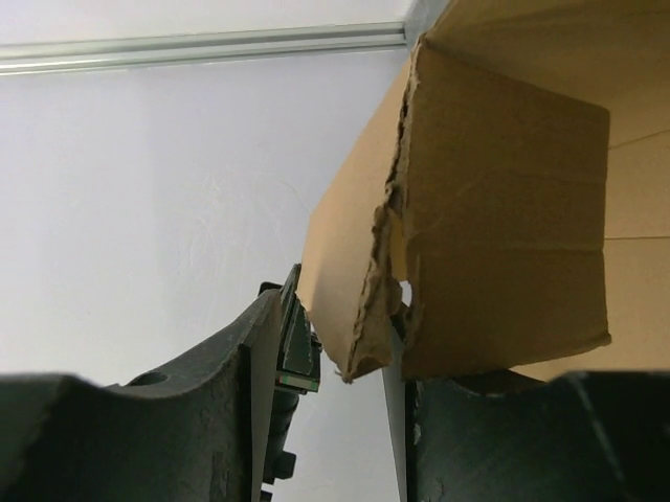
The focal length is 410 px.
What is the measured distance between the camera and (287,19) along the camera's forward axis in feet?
1.94

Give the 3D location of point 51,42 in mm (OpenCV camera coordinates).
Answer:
(-396, -295, 570)

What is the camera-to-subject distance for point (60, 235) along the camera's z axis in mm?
597

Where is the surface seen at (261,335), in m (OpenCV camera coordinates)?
(-0.019, 0.022, 0.109)

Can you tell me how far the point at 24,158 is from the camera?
0.59m

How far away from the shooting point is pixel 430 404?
0.244 ft

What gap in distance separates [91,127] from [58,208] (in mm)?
131

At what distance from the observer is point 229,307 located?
623mm

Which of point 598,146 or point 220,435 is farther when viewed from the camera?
point 598,146

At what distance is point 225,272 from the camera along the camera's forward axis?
62.3cm

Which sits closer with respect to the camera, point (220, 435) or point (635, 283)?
point (220, 435)

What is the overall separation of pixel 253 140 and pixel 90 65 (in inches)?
9.98

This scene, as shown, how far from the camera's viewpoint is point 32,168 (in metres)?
0.59

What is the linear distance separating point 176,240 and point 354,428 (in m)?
0.40

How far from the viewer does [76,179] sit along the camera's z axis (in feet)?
1.97

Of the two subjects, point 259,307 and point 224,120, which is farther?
point 224,120

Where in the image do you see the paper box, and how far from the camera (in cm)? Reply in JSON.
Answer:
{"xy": [503, 209], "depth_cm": 9.4}

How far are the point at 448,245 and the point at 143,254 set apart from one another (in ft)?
1.99
